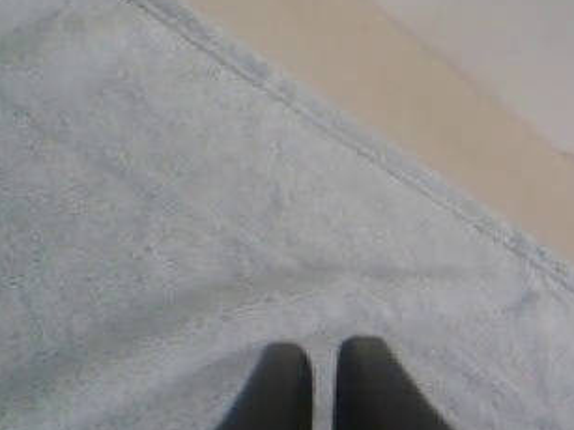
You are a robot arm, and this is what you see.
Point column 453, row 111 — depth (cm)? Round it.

66cm

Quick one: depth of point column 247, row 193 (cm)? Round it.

45cm

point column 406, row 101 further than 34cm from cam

yes

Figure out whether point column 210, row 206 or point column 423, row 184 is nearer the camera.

point column 210, row 206

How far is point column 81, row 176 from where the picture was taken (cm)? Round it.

39cm

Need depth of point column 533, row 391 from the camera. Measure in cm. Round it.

50cm

